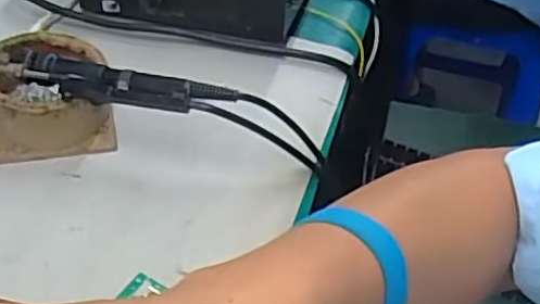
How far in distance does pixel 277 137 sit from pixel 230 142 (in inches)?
1.74

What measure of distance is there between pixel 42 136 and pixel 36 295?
0.119 m

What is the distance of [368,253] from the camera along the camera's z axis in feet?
0.997

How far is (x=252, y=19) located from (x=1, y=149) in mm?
216

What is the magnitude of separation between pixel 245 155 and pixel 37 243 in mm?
146

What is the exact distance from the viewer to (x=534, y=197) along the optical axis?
1.167ft

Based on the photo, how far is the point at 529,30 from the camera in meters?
1.154

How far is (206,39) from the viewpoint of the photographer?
1.865 ft

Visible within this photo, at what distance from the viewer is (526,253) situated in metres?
0.367

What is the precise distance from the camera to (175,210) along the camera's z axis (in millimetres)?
442

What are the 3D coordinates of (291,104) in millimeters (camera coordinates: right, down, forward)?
(16, -35, 532)

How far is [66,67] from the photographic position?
1.469 feet

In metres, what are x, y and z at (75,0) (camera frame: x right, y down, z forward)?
(-0.168, -0.131, 0.603)

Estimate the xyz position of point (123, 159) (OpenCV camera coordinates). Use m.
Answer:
(-0.100, 0.005, 0.474)

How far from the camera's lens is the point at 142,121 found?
19.32 inches

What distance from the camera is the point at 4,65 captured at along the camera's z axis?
0.440m

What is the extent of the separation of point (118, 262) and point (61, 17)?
246mm
